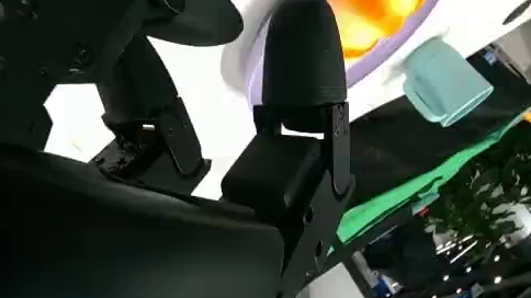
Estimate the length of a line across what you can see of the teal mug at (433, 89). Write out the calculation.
Actual size ≈ 8.7 cm
Edges: (415, 108), (464, 59)
Size in the image = sqrt((464 - 415)^2 + (108 - 59)^2) = 69 px
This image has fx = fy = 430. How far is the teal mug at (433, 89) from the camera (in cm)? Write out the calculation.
Distance = focal length * actual size / size in the image = 430 * 8.7 / 69 = 54.2 cm
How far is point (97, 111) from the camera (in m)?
0.266
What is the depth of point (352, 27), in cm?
29.7
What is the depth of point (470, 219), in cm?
389.8
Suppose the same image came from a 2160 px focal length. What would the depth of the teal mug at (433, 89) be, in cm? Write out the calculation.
Distance = focal length * actual size / size in the image = 2160 * 8.7 / 69 = 272.3 cm
